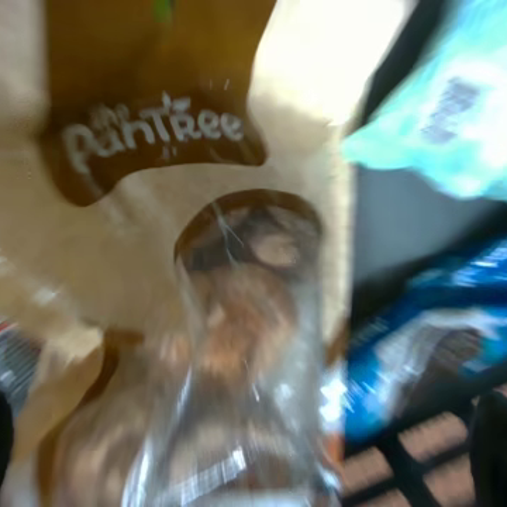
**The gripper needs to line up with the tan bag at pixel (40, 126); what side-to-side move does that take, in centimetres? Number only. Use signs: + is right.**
-7.0

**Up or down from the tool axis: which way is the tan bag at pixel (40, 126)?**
up

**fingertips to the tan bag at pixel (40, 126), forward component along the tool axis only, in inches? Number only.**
3.8

